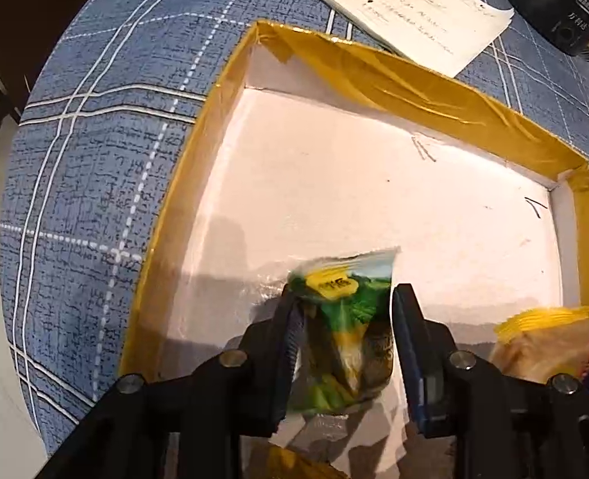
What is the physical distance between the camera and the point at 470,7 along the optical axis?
0.249 metres

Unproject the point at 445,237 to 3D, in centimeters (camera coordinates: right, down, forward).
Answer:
(7.9, 0.0, 16.9)

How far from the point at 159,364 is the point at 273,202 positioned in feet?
0.282

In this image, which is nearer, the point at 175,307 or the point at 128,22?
the point at 175,307

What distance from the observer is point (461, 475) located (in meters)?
0.046

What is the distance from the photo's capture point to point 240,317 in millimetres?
138

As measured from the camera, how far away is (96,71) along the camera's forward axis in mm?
182

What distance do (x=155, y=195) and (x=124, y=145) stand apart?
36 mm

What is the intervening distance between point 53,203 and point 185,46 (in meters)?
0.117

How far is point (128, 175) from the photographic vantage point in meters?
0.150

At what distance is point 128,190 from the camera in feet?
0.484

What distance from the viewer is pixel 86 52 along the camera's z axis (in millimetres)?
193

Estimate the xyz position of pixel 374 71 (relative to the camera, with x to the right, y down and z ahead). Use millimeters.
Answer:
(38, -83, 154)

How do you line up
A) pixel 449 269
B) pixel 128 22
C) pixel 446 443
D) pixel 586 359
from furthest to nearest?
pixel 128 22 → pixel 449 269 → pixel 446 443 → pixel 586 359

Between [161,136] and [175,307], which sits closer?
[175,307]

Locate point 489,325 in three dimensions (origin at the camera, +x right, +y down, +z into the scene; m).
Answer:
(0.101, 0.048, 0.159)

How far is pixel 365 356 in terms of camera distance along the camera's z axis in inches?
4.04

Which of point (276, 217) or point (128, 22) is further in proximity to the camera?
point (128, 22)

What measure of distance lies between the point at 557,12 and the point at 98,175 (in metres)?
0.490

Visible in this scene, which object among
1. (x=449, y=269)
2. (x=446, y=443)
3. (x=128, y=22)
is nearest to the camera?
(x=446, y=443)

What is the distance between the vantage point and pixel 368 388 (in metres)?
0.103

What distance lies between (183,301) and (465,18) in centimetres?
31.5

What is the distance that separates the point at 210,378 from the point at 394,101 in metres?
0.158
